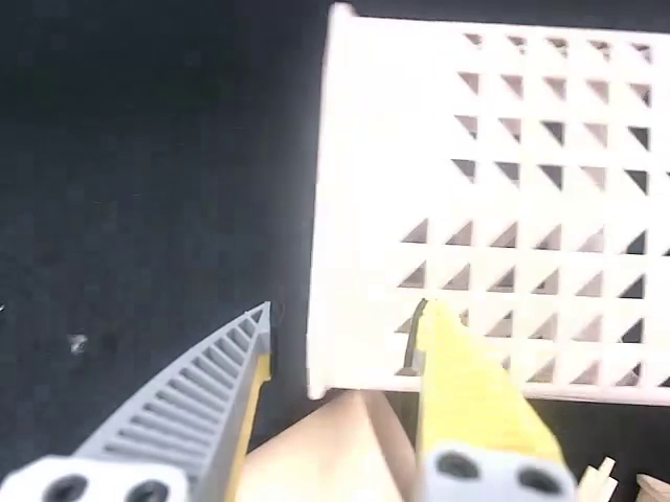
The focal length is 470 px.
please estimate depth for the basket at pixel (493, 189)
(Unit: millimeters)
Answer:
140 mm
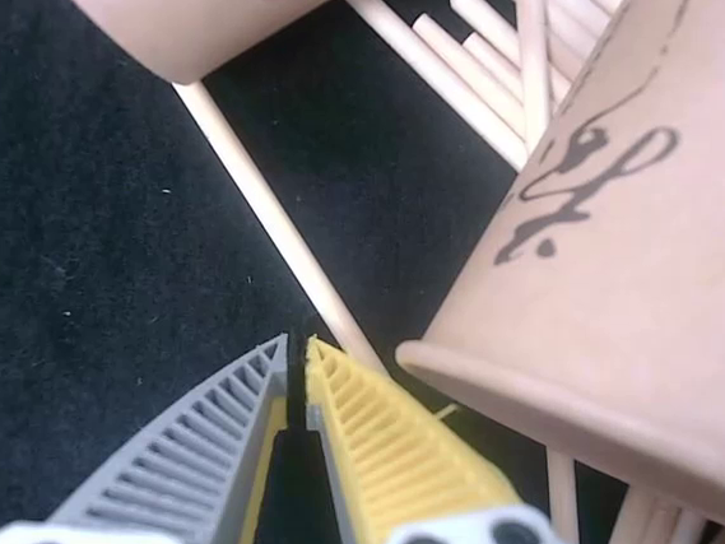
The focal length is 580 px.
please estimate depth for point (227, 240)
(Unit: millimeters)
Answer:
147 mm
